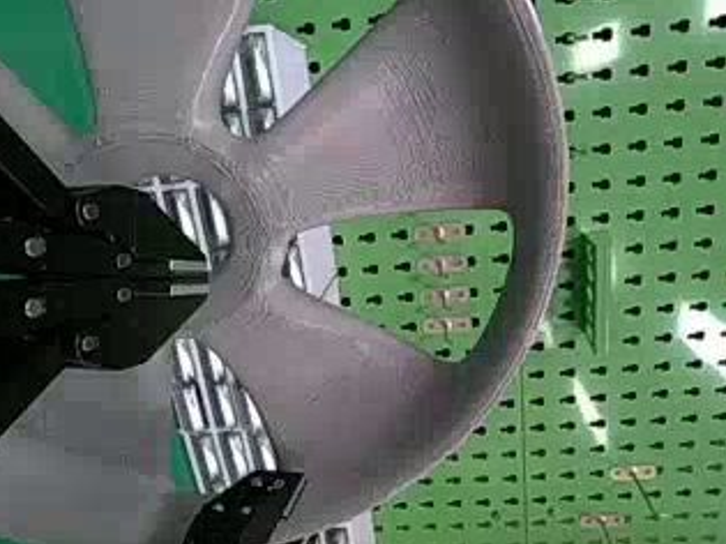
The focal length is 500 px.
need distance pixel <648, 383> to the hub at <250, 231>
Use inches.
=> I'd say 31.4 inches.
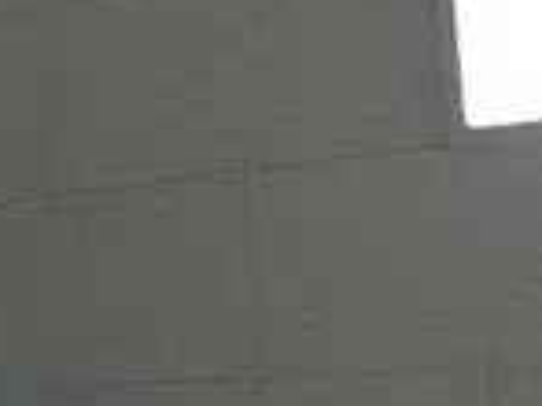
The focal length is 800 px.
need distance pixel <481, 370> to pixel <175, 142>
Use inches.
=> I'd say 20.6 inches.
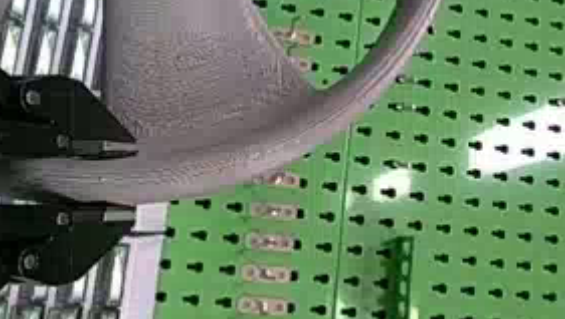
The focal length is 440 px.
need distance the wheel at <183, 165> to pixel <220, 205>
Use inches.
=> I'd say 22.3 inches.
